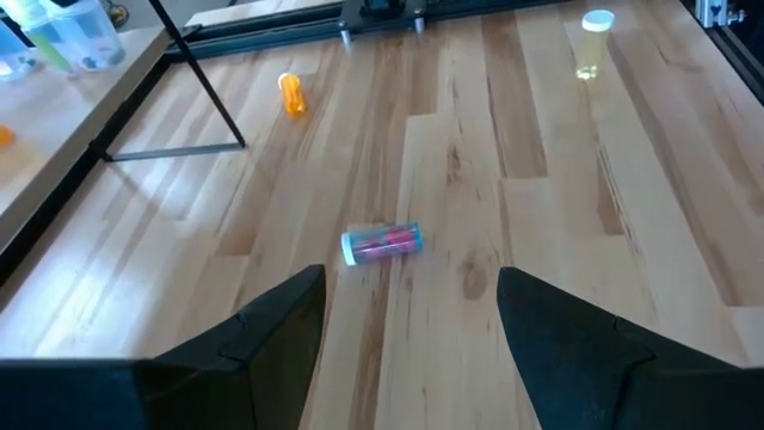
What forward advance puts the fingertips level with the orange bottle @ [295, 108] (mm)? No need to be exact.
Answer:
393
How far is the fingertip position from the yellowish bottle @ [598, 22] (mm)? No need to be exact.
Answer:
380
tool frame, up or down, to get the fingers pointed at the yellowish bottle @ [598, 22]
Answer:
up
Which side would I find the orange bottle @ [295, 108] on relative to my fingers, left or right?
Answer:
left
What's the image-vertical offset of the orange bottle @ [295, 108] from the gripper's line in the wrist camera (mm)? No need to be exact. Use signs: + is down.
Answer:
-21
